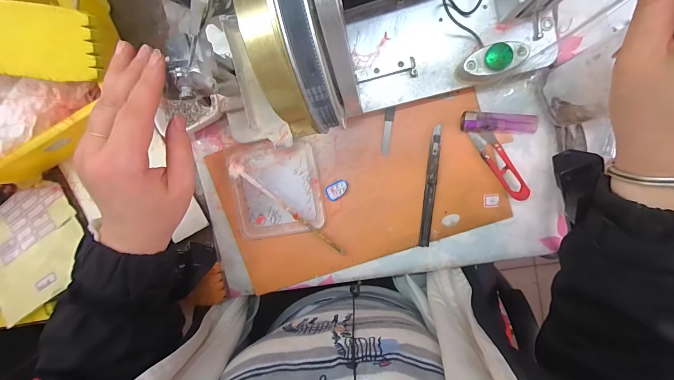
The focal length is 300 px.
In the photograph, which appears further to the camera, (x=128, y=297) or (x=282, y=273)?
(x=282, y=273)

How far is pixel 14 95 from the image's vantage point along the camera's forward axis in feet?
1.13

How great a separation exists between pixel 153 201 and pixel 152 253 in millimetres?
60

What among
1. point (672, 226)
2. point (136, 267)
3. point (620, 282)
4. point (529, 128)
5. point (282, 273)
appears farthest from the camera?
point (282, 273)

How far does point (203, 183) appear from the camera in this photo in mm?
374

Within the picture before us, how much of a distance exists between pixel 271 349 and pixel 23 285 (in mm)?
387

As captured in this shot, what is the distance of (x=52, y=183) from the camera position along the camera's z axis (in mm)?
400

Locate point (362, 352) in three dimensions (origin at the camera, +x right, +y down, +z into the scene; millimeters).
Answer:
(22, 138, 252)

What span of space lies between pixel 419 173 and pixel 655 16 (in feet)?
0.69

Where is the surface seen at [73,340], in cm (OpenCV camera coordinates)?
(-22.6, 12.8, 25.4)

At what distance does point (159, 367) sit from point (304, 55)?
0.26m

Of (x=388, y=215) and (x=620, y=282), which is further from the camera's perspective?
(x=388, y=215)

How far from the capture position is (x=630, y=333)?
0.21 meters

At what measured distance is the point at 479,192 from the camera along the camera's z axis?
1.097 ft

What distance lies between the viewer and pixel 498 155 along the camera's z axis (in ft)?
1.06

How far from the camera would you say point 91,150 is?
20.5 cm

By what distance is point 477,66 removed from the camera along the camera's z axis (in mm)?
278

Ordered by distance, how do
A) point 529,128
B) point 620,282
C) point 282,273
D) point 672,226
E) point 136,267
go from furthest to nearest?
point 282,273 → point 529,128 → point 136,267 → point 620,282 → point 672,226

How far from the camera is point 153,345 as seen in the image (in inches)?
11.94

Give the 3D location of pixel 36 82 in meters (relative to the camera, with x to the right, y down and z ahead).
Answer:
(-0.340, -0.122, 0.335)

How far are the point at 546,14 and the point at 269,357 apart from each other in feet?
1.37

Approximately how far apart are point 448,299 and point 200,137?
0.35 metres

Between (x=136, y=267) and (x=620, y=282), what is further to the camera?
(x=136, y=267)
